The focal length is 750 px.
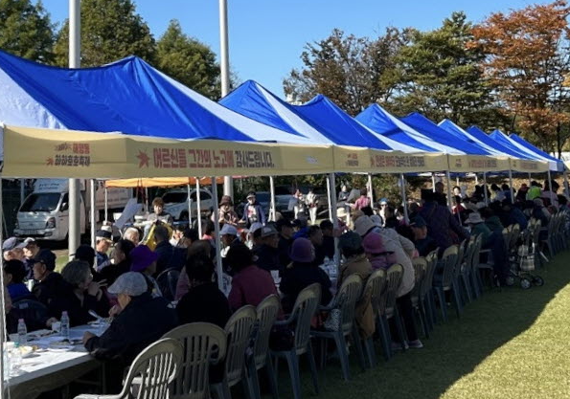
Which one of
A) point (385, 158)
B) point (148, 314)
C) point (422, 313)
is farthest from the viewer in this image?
point (385, 158)

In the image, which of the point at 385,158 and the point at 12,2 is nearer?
the point at 385,158

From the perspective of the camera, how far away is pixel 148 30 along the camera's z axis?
40.8 meters

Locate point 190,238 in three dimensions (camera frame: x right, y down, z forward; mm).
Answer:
(-1237, 513, 9755)

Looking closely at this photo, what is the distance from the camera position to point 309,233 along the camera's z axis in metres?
10.5

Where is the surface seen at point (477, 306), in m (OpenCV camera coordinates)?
(2.79, 1.56, 10.74)

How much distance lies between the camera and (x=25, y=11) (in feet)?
116

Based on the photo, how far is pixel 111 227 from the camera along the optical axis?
43.9 feet

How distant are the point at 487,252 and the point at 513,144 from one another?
41.6 feet

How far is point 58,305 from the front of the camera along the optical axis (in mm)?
6254

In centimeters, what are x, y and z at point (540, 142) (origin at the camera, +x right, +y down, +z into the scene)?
(1451, -326, 4198)

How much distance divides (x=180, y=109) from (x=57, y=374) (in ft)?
10.7

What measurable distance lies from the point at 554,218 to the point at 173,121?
1234cm

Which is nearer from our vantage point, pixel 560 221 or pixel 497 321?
pixel 497 321

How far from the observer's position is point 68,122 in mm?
5308

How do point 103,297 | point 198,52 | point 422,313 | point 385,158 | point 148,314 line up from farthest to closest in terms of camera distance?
point 198,52 → point 385,158 → point 422,313 → point 103,297 → point 148,314

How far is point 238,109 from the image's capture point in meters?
10.2

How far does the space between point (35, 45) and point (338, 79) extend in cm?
1793

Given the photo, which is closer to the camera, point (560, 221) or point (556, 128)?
point (560, 221)

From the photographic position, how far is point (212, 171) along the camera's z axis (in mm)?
6331

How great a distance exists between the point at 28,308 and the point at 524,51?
35.9 metres

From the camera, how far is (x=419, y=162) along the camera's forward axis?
12.2 metres

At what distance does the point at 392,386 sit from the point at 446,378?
56 cm
